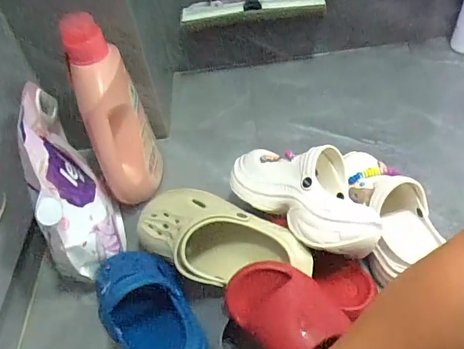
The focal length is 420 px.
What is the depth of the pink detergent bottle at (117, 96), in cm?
68.7
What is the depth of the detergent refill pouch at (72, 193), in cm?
65.6
